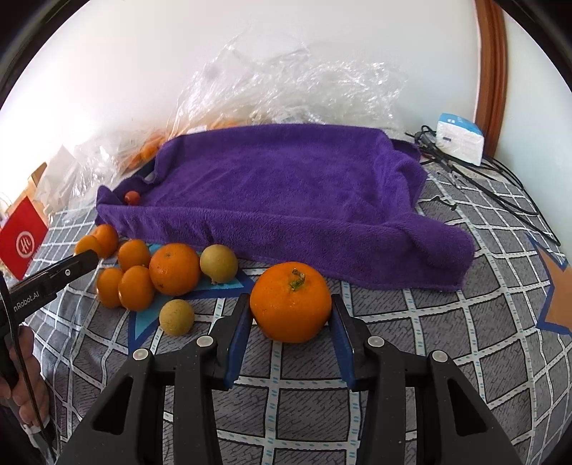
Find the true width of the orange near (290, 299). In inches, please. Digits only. 1.5
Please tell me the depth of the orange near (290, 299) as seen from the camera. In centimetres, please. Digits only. 9.6
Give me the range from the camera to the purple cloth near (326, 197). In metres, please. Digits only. 0.201
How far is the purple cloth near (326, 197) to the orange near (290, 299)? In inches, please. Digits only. 5.1
